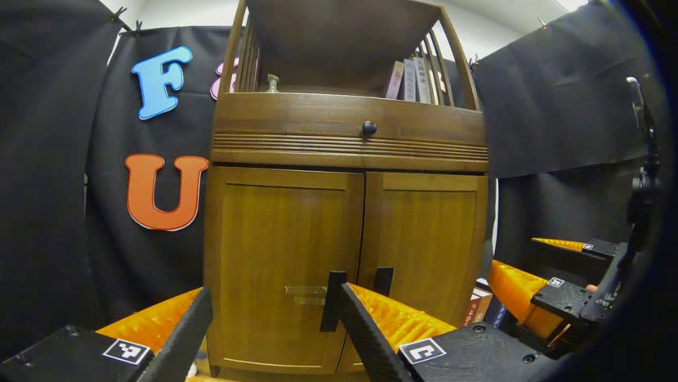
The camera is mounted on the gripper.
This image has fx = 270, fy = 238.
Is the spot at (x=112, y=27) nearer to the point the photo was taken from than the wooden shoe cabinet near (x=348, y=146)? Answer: No.
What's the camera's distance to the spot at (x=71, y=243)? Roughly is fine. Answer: 481 mm.
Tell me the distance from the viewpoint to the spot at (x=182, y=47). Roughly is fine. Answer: 766 mm.
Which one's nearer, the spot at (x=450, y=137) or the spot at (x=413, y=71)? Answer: The spot at (x=450, y=137).
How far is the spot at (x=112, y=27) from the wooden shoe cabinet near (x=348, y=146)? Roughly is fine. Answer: 1141 mm.
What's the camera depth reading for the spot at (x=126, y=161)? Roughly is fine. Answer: 688 mm.
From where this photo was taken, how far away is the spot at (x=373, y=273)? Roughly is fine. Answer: 456 mm.
